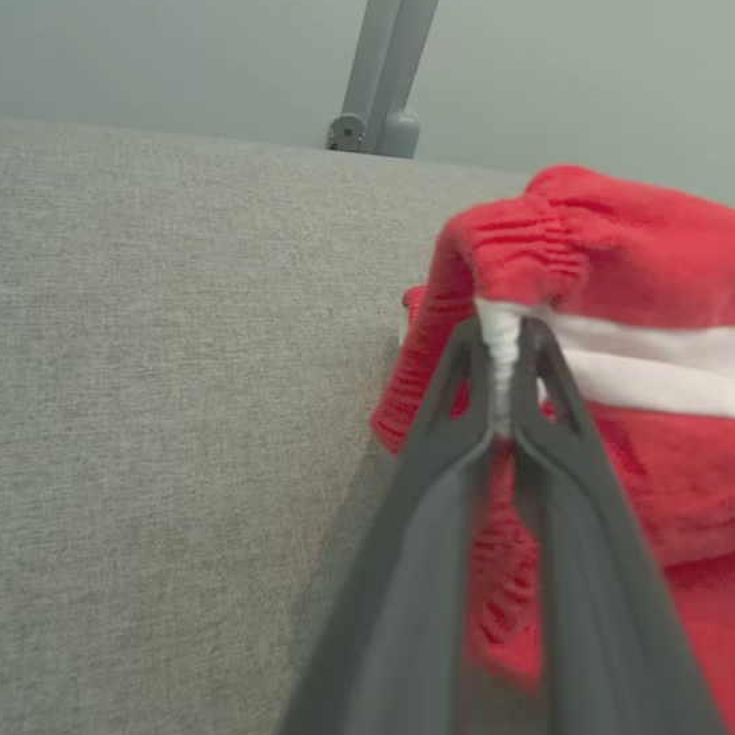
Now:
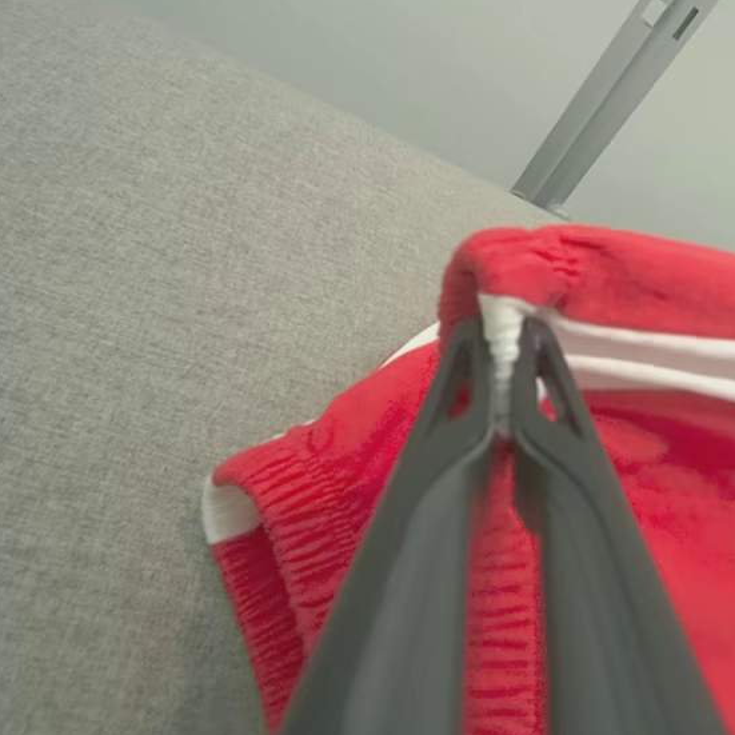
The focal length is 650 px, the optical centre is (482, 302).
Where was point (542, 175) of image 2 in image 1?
[369, 86]
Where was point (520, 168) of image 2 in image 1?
[343, 85]
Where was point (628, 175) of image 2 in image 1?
[463, 56]
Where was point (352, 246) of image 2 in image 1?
[83, 353]
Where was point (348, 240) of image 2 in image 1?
[76, 348]
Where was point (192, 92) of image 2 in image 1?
out of view
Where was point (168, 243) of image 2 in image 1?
out of view
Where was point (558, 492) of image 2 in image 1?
on the gripper
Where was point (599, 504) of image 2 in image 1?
on the gripper
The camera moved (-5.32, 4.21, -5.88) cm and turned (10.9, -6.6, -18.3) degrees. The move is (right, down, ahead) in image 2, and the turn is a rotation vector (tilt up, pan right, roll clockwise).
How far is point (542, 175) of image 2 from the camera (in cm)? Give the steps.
Same point in image 1: (369, 86)
Lens distortion: small
With the camera's turn undone = (369, 86) rotated by (-10.9, 6.6, 18.3) degrees = (498, 205)
Disparity in x = 498 - 542 = -44 px
Pixels from centre = 498 - 482 = 16 px
Depth = (focal length × move right - pixels from centre × move ahead) / disparity = (650 × (-5.32) - 16 × (-5.88)) / (-44) = (-3458 - (-94.08)) / (-44) = -3363.92 / (-44) = 76.5 cm
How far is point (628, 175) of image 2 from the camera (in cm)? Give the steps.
Same point in image 1: (463, 56)
Lens distortion: small
With the camera's turn undone = (463, 56) rotated by (-10.9, 6.6, 18.3) degrees = (592, 204)
Disparity in x = 592 - 628 = -36 px
Pixels from centre = 592 - 482 = 110 px
Depth = (focal length × move right - pixels from centre × move ahead) / disparity = (650 × (-5.32) - 110 × (-5.88)) / (-36) = (-3458 - (-646.8)) / (-36) = -2811.2 / (-36) = 78.1 cm
